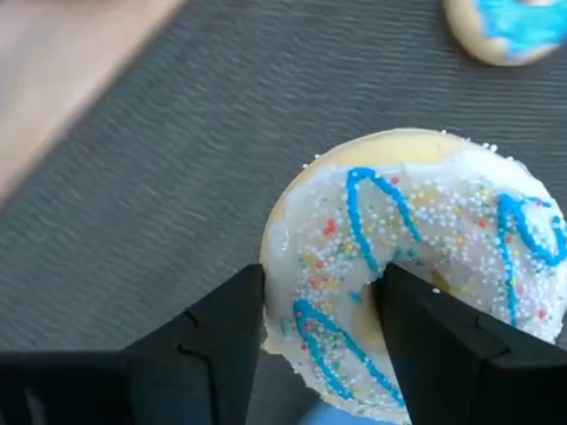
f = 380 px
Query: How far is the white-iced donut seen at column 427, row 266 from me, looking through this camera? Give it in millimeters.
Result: About 94 mm from the camera.
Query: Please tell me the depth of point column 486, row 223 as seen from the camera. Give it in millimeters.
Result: 90 mm.
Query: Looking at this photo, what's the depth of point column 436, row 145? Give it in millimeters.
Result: Close to 98 mm.
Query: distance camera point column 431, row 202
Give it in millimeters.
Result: Around 91 mm.
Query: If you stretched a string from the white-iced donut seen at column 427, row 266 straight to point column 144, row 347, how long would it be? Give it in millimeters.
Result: They're about 67 mm apart.
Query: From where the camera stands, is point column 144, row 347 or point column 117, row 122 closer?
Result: Point column 144, row 347.
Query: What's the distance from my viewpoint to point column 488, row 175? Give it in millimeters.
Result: Point column 488, row 175 sits about 92 mm away.
